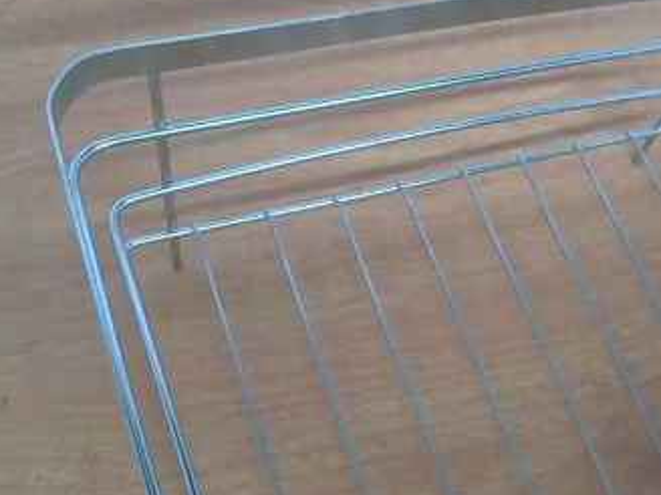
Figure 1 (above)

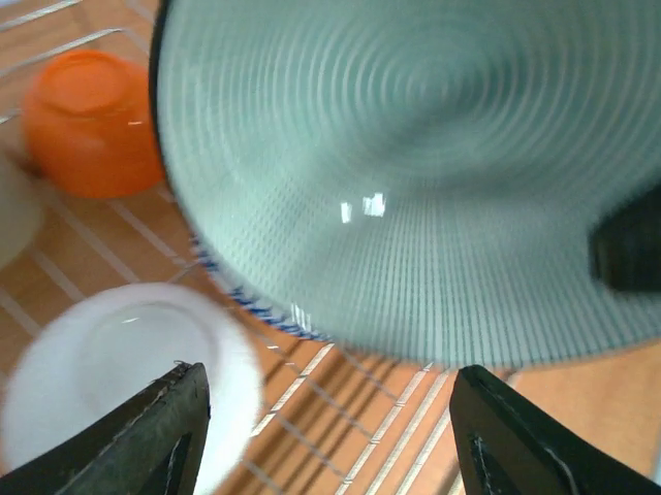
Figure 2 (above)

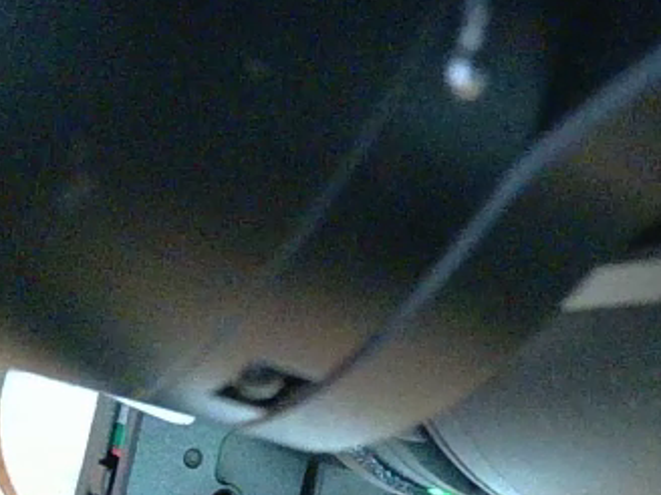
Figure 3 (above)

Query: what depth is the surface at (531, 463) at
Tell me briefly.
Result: The surface at (531, 463) is at a depth of 72 mm.
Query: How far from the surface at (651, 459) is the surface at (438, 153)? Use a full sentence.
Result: The surface at (651, 459) lies at a distance from the surface at (438, 153) of about 31 mm.
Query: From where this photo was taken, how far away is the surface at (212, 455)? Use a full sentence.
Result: The surface at (212, 455) appears at a camera distance of 130 mm.
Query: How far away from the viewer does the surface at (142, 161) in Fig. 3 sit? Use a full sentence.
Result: In camera coordinates, the surface at (142, 161) in Fig. 3 has a depth of 44 mm.
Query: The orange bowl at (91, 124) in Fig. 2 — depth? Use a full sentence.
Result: The distance between the camera and the orange bowl at (91, 124) in Fig. 2 comes out to 264 mm.
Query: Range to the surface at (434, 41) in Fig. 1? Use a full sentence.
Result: The z-distance from the camera to the surface at (434, 41) in Fig. 1 is 408 mm.
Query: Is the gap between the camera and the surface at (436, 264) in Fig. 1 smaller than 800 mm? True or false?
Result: true
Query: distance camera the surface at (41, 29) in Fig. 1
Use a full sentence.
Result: As far as I can tell, the surface at (41, 29) in Fig. 1 is 369 mm from the camera.
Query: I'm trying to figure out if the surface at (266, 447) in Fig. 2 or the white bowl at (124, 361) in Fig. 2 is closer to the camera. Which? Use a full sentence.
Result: Measured from the camera, the closer of the surface at (266, 447) in Fig. 2 and the white bowl at (124, 361) in Fig. 2 is the white bowl at (124, 361) in Fig. 2.
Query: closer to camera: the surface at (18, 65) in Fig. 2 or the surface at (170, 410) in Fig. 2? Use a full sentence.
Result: For the surface at (18, 65) in Fig. 2 versus the surface at (170, 410) in Fig. 2, closer to the camera is the surface at (170, 410) in Fig. 2.
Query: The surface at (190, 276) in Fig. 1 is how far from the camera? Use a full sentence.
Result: The distance between the lens and the surface at (190, 276) in Fig. 1 is 326 mm.
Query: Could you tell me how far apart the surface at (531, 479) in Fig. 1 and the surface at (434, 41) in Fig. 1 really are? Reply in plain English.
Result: Straight-line distance, the surface at (531, 479) in Fig. 1 to the surface at (434, 41) in Fig. 1: 223 mm.
